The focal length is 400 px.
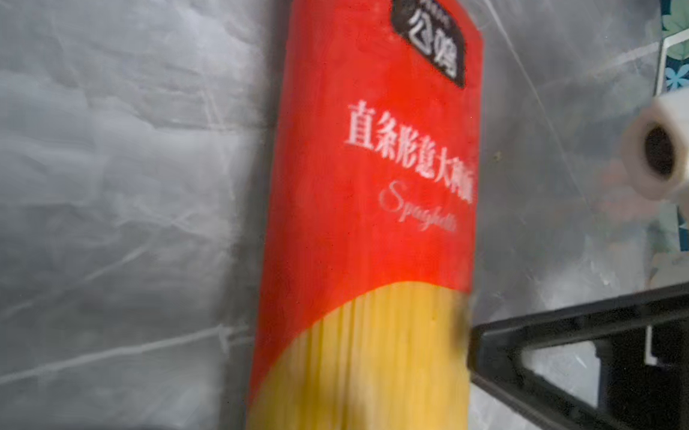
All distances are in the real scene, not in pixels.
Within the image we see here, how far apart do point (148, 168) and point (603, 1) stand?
0.400 m

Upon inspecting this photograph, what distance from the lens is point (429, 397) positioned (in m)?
0.112

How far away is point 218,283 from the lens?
10.6 cm

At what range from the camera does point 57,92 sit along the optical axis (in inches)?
3.50

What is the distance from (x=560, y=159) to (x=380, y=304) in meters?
0.215

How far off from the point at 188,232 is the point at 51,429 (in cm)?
5.0

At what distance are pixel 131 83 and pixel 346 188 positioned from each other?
2.24 inches

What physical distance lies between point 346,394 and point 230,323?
0.036 meters

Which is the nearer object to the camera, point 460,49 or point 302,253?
point 302,253

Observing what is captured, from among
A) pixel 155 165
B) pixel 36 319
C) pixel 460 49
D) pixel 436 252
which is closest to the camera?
pixel 36 319

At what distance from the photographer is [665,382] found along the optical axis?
13.1cm

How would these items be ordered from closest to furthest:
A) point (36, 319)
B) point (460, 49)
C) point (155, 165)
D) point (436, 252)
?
1. point (36, 319)
2. point (155, 165)
3. point (436, 252)
4. point (460, 49)

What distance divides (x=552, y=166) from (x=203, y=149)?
22.7cm

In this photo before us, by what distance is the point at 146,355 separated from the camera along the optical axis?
0.091m

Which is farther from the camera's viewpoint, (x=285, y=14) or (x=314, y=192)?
(x=285, y=14)

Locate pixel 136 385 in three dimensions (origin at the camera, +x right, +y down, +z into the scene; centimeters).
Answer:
(-4.9, 3.8, 8.9)

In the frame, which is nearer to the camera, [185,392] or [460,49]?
[185,392]

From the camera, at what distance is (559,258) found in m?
0.255

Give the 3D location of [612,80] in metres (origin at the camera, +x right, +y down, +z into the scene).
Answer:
(0.223, -0.102, 0.361)

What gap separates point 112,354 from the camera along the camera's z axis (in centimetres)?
8.7

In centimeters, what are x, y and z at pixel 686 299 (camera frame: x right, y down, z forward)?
(10.6, 2.5, 12.7)

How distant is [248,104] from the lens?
0.121 m

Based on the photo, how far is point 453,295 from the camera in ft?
0.421
